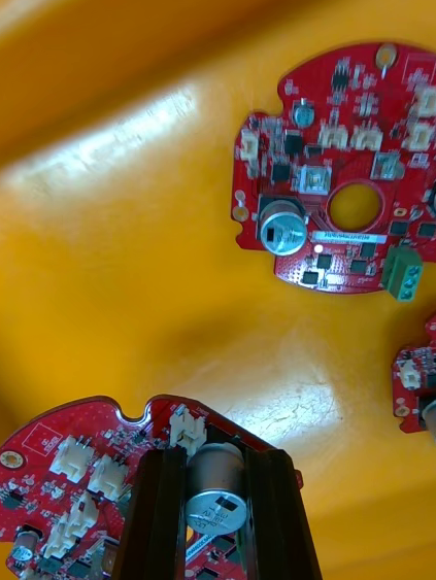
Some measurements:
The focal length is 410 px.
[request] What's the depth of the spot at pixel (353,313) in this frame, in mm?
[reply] I'd estimate 172 mm.
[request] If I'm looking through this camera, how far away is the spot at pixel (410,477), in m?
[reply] Roughly 0.203 m from the viewpoint.
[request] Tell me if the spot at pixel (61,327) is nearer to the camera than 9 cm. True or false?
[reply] False
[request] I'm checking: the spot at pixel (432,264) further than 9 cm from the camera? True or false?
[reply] True
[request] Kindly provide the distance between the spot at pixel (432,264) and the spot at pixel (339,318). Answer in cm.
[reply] Close to 4.2 cm.
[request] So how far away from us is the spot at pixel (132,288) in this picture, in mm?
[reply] It's 174 mm away.
